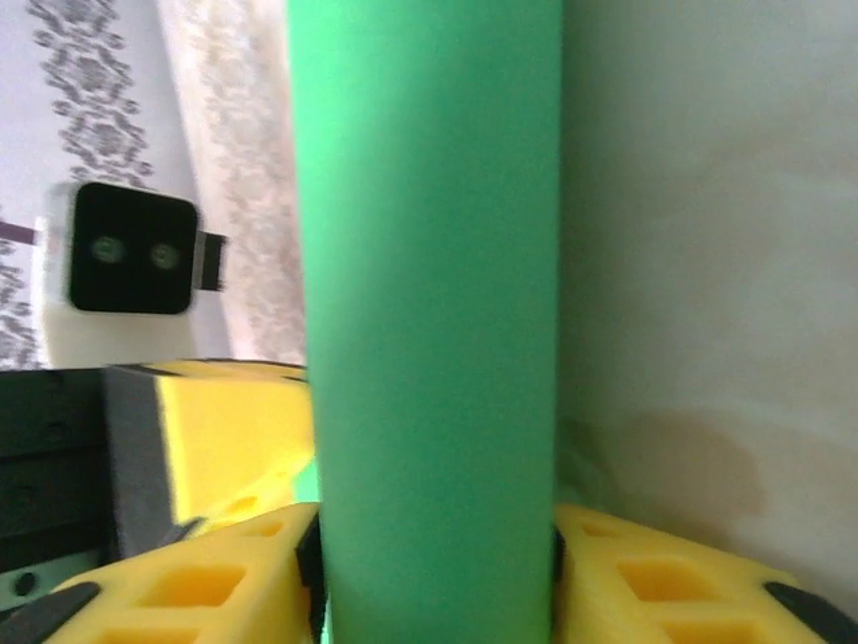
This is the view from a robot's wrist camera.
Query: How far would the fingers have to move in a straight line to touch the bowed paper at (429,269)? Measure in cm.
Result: 5.2cm.
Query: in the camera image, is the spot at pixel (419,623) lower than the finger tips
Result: Yes.
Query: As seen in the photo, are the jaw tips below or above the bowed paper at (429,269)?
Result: Below.
